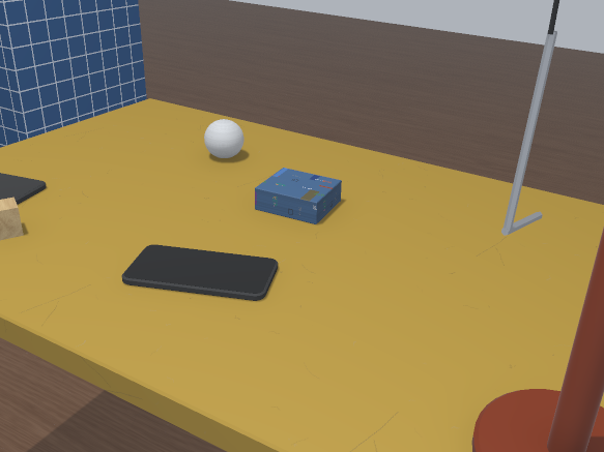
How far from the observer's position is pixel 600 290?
0.36m

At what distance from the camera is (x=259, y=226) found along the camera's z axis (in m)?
0.75

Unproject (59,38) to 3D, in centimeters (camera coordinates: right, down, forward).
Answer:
(-67.0, -51.9, 176.0)

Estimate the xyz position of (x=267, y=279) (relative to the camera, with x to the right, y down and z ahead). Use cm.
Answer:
(-3.4, 5.3, 63.0)

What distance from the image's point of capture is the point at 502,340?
1.849 feet

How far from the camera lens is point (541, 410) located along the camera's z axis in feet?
1.54

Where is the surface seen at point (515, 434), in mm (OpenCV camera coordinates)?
(153, 150, 449)

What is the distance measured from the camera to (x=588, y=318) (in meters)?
0.38

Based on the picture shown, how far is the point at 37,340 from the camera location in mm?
571

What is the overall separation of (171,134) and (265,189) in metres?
0.31

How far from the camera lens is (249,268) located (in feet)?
2.13

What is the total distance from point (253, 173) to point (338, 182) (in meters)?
0.15

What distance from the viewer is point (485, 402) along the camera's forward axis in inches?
19.51

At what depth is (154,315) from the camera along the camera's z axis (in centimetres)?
59.0

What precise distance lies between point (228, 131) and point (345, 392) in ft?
1.60
